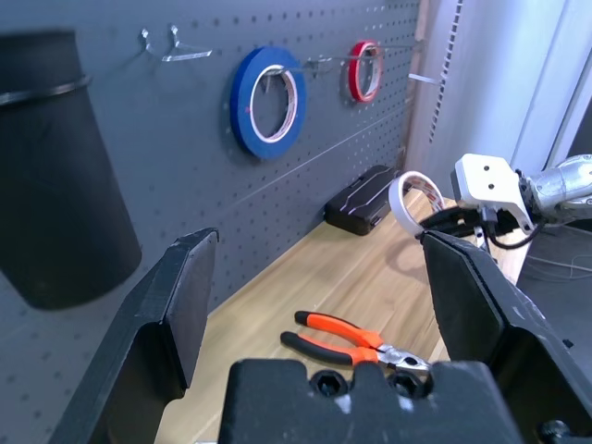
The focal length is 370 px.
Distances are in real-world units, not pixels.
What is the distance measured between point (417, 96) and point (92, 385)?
3.577ft

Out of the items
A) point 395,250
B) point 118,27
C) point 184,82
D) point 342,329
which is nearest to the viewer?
point 118,27

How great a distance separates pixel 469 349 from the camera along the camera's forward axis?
0.296 feet

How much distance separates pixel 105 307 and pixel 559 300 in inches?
56.79

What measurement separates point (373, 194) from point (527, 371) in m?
0.56

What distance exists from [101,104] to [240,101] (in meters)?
0.13

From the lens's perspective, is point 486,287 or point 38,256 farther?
point 38,256

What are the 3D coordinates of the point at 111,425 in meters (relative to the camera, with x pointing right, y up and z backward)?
(-0.032, -0.036, -0.064)

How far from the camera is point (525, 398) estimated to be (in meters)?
0.07

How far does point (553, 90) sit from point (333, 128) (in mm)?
598

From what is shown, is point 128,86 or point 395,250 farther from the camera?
point 395,250

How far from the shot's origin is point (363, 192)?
2.055 feet

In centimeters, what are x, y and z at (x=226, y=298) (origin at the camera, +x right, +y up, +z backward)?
(-8.3, -9.4, -45.5)

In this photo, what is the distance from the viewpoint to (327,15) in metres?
0.45

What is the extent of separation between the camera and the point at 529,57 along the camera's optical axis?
2.606 ft

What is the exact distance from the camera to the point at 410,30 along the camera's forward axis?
66.6 centimetres

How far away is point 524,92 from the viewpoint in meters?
0.83

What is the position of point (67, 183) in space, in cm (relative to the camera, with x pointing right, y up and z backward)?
(-9.7, 1.7, -15.7)

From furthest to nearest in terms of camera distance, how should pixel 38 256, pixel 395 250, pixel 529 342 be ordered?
pixel 395 250
pixel 38 256
pixel 529 342

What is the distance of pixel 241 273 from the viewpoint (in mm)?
467

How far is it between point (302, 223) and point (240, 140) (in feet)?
0.67

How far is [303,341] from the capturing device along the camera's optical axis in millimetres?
385

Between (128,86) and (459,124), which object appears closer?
(128,86)
